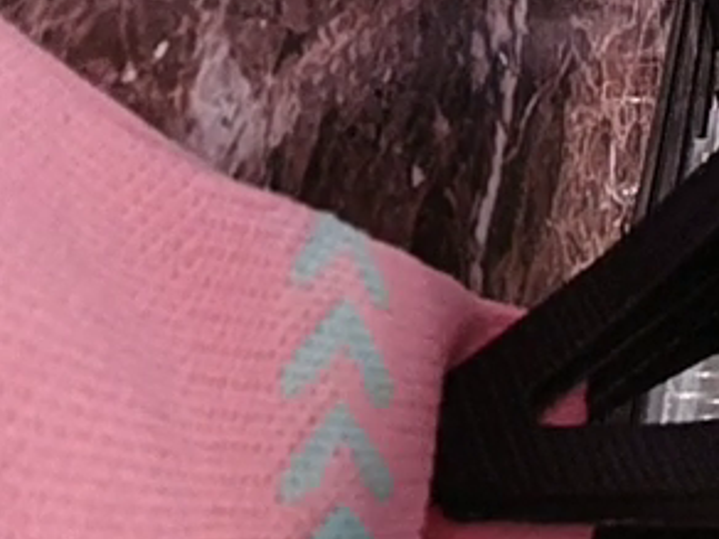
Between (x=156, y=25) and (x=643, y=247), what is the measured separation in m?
0.065

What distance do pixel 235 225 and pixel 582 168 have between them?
0.461 ft

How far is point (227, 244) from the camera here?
69mm

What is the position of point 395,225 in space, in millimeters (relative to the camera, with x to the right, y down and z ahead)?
(5, -6, 116)

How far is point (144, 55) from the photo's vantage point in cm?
7.5

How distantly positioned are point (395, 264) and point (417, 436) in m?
0.018

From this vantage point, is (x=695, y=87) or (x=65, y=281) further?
(x=695, y=87)

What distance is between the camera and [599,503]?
0.090 m

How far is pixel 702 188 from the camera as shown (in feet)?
0.347

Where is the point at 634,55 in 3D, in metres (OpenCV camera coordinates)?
(0.083, -0.067, 0.245)

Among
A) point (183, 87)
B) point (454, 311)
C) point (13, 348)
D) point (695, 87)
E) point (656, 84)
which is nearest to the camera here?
point (13, 348)

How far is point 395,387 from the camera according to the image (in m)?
0.085

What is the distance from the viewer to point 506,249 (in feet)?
0.499

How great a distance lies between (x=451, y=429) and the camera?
3.90 inches

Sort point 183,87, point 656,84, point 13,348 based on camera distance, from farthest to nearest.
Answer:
1. point 656,84
2. point 183,87
3. point 13,348

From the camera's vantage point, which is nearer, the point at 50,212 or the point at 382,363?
the point at 50,212

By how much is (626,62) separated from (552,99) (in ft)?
0.252

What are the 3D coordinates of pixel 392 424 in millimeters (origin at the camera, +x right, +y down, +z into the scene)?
(3, 16, 84)

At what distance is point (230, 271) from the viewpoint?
68 mm

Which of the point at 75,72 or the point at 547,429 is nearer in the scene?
the point at 75,72

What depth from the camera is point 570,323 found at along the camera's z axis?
0.102 m

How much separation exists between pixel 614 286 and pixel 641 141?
16.4cm
